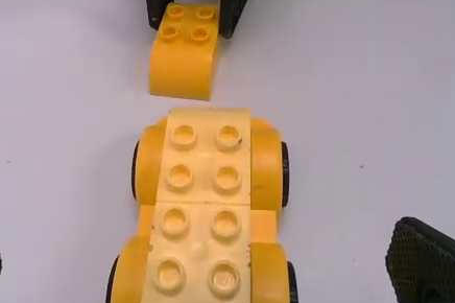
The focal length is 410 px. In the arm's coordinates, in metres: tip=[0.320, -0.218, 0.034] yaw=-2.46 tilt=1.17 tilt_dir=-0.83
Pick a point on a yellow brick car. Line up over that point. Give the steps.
Yellow brick car: at (202, 274)
Where the gripper would land: (210, 282)
Error right in the image ~ -0.003 m
Error up in the image ~ 0.003 m
Image right, in the arm's axes = (cos(yaw), sin(yaw)) = (cos(-2.46), sin(-2.46)) = (-0.777, -0.630)
Image up, in the arm's axes = (-sin(yaw), cos(yaw)) = (0.630, -0.777)
Move = error right * image right + error up * image up = -0.003 * (-0.777, -0.630) + 0.003 * (0.630, -0.777) = (0.004, 0.000) m
New position = tip + move = (0.320, -0.218) + (0.004, 0.000) = (0.324, -0.218) m
Length of the move = sqrt(0.004**2 + 0.000**2) = 0.004 m
Lined up to begin with (within 0.02 m)? 0.004 < 0.02, so yes
